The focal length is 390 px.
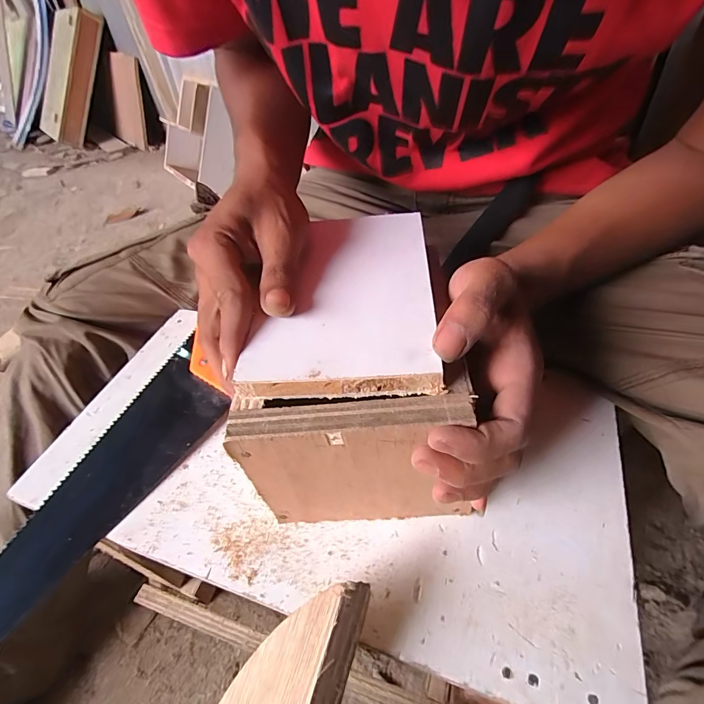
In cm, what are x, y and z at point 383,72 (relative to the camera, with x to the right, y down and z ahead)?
(2.1, -18.2, 25.5)

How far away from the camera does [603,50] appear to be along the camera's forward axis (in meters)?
0.210

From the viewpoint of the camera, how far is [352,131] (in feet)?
1.037

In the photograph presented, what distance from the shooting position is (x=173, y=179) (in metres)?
1.524

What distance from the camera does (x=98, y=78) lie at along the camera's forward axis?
1.890m

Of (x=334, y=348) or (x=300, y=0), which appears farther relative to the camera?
(x=300, y=0)

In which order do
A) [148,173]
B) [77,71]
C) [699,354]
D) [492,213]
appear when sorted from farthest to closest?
[77,71] → [148,173] → [492,213] → [699,354]

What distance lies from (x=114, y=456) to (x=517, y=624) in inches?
11.97

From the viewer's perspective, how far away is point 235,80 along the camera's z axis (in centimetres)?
35.1

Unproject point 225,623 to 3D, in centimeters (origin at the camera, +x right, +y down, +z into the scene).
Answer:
(-12.8, 27.3, 39.5)

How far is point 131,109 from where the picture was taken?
1.980 meters

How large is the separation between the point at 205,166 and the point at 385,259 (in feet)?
3.383

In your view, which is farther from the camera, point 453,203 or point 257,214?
point 453,203

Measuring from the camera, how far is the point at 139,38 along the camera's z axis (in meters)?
1.669

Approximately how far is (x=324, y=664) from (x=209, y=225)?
0.238 metres

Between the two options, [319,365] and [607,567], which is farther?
[607,567]

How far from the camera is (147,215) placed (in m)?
1.344

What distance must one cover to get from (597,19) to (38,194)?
2.033 meters

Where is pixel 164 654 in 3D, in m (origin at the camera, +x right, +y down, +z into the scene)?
(-0.209, 0.337, 0.437)

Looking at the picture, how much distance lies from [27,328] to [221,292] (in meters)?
0.320

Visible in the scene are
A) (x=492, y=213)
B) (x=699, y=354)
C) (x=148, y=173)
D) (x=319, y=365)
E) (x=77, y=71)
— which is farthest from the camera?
(x=77, y=71)

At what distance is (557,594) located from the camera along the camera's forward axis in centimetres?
21.6

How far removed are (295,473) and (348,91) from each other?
0.267 metres
